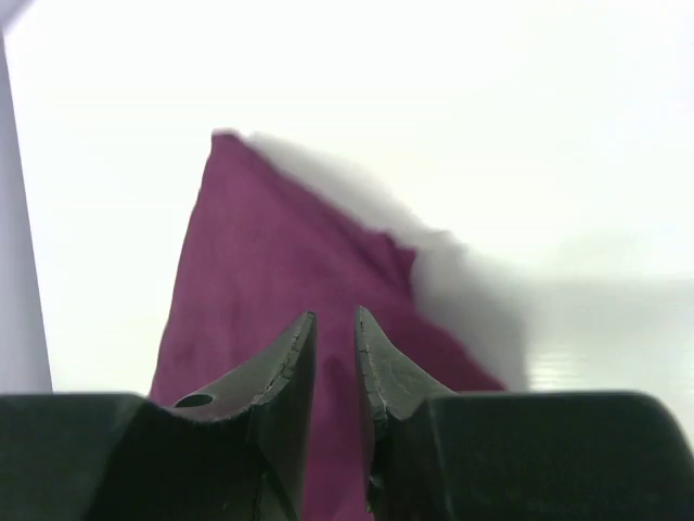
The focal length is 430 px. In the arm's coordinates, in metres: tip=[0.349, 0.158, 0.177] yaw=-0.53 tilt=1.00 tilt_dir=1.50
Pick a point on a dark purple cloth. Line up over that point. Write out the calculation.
Dark purple cloth: pixel (271, 254)
Spot straight below the gripper: (476, 287)
Error right in the image ≈ -0.120 m
Error up in the image ≈ 0.023 m
Image right, in the arm's axes = (cos(yaw), sin(yaw)) = (cos(-0.53), sin(-0.53)) = (0.863, -0.506)
Image up, in the arm's axes = (-sin(yaw), cos(yaw)) = (0.506, 0.863)
Move = error right × image right + error up × image up = -0.120 × (0.863, -0.506) + 0.023 × (0.506, 0.863) = (-0.092, 0.081) m
Target = tip + move = (0.349, 0.158) + (-0.092, 0.081) = (0.257, 0.239) m
Length of the move = √((-0.092)² + 0.081²) = 0.123 m
Lined up already (within 0.02 m)? 0.123 ≥ 0.02, so no
